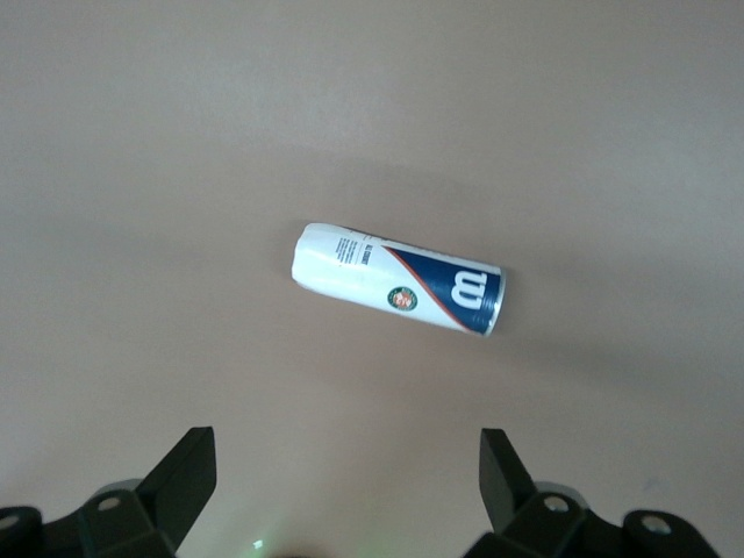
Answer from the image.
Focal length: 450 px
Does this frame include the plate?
no
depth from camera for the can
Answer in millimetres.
approximately 443 mm
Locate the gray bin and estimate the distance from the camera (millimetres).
not in view
